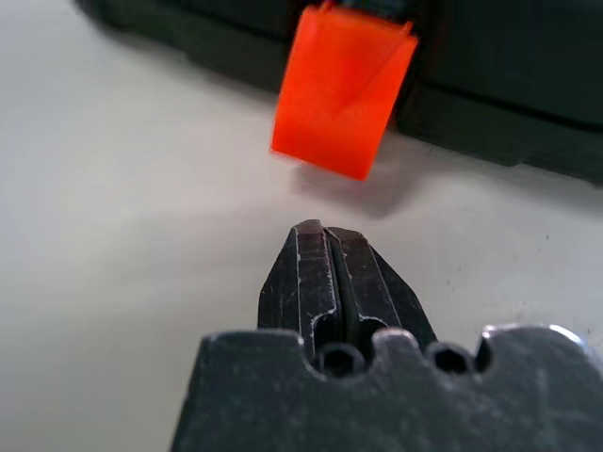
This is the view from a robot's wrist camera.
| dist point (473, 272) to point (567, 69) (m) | 0.06 |
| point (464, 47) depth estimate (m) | 0.08 |
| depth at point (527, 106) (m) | 0.09 |
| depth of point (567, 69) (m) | 0.08 |
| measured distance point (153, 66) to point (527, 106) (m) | 0.12 |
